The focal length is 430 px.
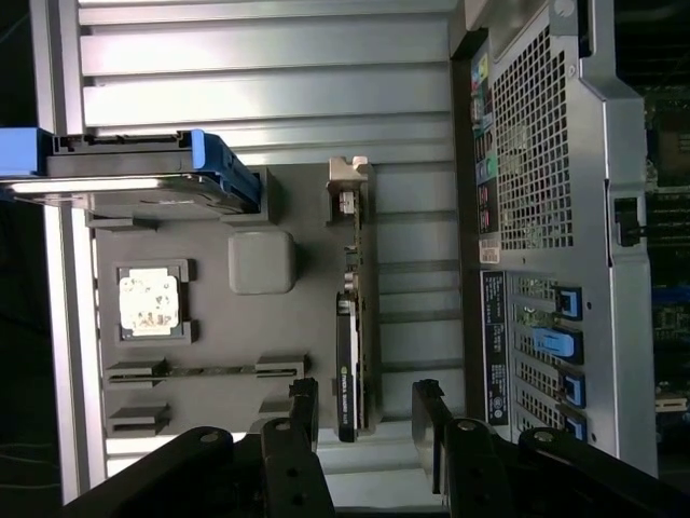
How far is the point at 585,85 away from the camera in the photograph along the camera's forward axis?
181mm

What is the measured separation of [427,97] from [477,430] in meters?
0.294

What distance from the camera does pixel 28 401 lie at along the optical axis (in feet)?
3.752

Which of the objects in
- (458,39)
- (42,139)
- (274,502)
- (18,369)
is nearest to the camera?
(274,502)

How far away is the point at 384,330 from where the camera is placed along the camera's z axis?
34.0cm

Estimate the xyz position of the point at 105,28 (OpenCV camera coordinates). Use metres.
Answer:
(-0.190, -0.187, 0.333)

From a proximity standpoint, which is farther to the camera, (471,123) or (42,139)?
(471,123)

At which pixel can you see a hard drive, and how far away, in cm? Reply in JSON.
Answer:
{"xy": [140, 181], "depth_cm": 18.3}

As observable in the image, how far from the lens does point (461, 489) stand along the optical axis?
76mm

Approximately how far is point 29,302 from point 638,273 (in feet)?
4.496

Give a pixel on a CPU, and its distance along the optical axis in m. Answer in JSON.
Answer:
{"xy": [148, 301], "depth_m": 0.313}

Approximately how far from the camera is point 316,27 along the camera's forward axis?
1.094 feet

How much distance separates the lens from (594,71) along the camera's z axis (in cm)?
18.6

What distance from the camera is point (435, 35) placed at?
0.334 meters

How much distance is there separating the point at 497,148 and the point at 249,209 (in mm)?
171

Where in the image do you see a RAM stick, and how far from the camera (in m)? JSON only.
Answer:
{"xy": [205, 370], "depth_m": 0.319}

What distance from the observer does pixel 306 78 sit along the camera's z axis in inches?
13.17

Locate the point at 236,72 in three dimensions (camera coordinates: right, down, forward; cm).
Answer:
(-8.5, -15.2, 33.4)

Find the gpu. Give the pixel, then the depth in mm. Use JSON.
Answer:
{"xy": [352, 324], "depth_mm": 258}

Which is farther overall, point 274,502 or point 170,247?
point 170,247

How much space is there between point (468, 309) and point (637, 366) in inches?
6.08
